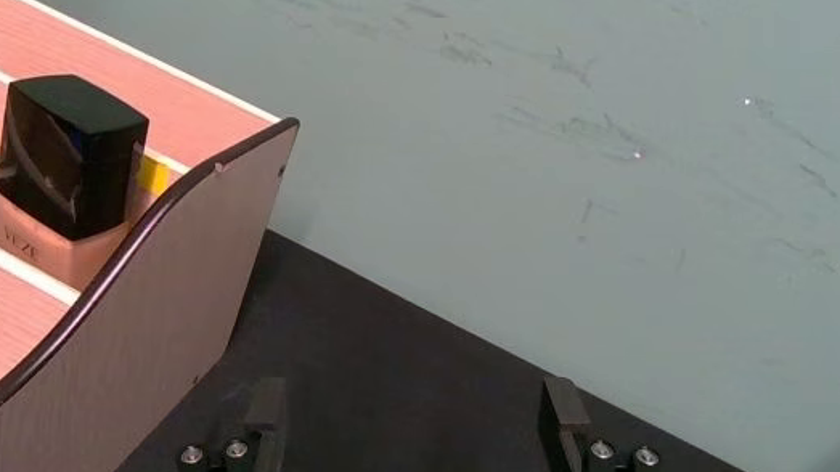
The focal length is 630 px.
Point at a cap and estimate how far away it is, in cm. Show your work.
Pixel: (73, 142)
Opposite edges: (47, 225), (85, 80)
Size in the image = √((85 - 47)² + (225 - 80)²) = 150 px
Real size ≈ 4.9 cm
Depth = focal length · real size / size in the image = 630 · 4.9 / 150 = 20.6 cm
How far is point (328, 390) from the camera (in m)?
0.330
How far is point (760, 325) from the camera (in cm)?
38.1
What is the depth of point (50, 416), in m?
0.181
